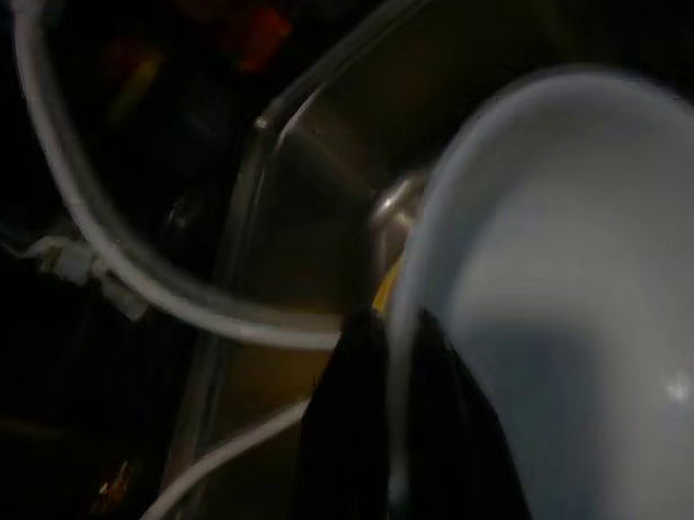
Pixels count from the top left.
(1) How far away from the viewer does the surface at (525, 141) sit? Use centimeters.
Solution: 11.1 centimeters
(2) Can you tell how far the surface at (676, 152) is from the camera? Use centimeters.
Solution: 12.2 centimeters
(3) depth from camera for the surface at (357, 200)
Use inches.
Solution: 22.2 inches
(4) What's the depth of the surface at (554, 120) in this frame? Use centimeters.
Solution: 11.2 centimeters
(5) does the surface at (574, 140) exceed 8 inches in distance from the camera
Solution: no
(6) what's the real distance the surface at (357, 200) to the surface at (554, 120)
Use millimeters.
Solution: 456 millimeters
